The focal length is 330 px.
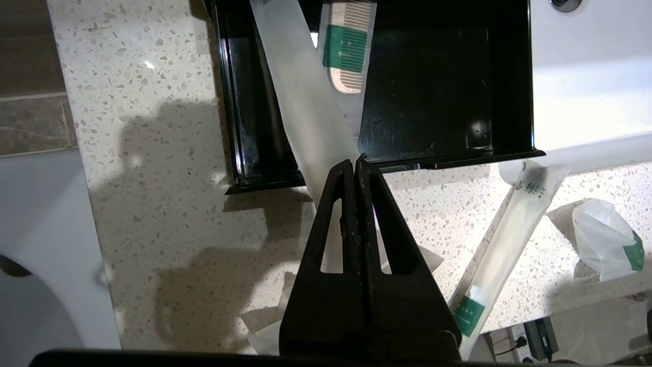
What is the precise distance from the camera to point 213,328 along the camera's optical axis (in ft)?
0.813

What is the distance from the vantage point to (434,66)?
0.825ft

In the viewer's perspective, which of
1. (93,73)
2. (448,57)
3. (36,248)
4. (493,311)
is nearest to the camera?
(93,73)

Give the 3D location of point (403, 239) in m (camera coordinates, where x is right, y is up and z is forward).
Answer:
(0.021, -0.015, 0.092)

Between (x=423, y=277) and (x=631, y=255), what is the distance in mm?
311

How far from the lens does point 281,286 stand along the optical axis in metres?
0.254

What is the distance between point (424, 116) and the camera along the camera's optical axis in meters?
0.253

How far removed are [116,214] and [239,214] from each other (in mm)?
83

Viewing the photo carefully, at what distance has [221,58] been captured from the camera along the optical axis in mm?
207

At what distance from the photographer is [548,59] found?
0.454m

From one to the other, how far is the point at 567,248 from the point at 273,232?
27.1cm

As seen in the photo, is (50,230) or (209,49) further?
(50,230)

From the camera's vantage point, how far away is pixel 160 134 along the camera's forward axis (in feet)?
0.755

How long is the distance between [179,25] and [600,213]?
37.1cm

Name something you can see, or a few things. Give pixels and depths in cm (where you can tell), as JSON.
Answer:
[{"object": "long sachet", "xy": [305, 112]}, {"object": "green-labelled comb sachet", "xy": [346, 51], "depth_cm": 22.9}, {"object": "drawer", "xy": [448, 92], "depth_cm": 25.5}]

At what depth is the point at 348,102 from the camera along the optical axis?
0.769 ft

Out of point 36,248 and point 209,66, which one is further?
point 36,248

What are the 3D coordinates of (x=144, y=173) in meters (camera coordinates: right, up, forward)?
(-0.126, 0.009, 0.230)
